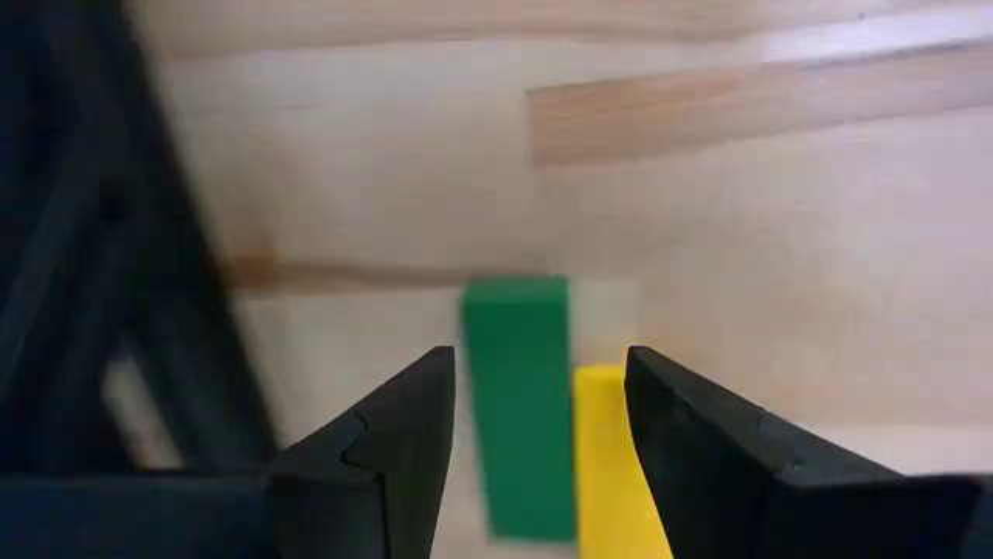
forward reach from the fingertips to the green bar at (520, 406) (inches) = 0.8
